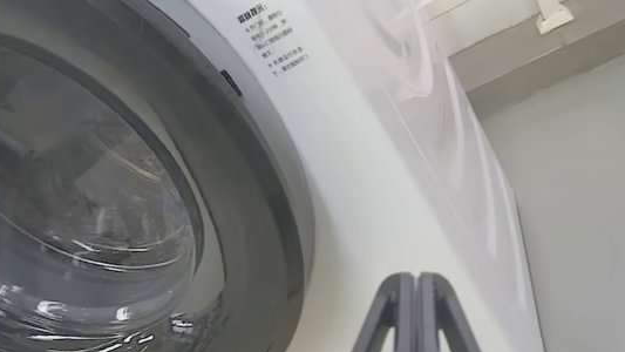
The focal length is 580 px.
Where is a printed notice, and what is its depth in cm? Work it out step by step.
Position in the image: (266, 25)
Endpoints: (255, 6), (291, 69)
Size in the image = sqrt((291 - 255)^2 + (69 - 6)^2) = 73 px
Actual size: about 4.5 cm
Depth = focal length * actual size / size in the image = 580 * 4.5 / 73 = 35.8 cm
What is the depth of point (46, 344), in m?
0.537
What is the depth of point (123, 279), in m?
0.540
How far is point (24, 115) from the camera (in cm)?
46.1
